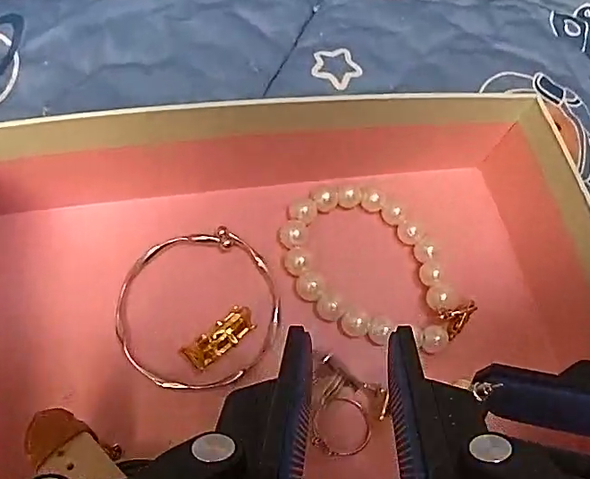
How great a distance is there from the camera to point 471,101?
17.4cm

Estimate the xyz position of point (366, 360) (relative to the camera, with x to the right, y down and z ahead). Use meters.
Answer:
(0.023, 0.039, 0.174)

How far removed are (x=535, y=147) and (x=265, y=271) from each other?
4.16 inches

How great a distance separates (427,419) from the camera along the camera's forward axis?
0.287 ft

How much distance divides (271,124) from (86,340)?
87mm

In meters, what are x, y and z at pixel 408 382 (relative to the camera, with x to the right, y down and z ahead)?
(0.021, 0.027, 0.100)

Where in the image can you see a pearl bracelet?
(348, 268)

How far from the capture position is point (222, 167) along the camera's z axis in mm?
177

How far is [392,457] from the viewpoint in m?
0.162

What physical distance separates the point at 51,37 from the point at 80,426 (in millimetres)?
160

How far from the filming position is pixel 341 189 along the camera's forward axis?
0.637 ft

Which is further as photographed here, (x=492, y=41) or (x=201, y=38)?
(x=492, y=41)

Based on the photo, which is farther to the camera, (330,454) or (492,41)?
(492,41)

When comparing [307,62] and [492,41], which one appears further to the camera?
[492,41]

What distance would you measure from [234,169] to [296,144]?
22mm

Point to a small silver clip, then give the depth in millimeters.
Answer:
(339, 384), 169 millimeters

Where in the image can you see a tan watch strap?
(62,451)

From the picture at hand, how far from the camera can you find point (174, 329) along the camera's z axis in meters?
0.166

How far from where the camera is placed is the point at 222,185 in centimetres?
18.7

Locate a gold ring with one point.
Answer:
[343,433]

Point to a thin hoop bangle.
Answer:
[196, 313]

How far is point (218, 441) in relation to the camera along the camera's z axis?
8.3 centimetres
